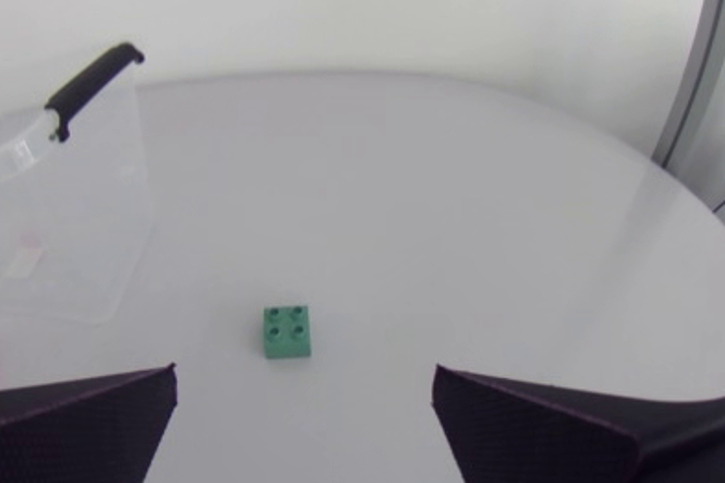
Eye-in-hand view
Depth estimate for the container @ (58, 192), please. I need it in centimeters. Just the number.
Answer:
22.4
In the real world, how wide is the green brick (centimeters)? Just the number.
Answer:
3.1
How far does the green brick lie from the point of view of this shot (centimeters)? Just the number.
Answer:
28.8
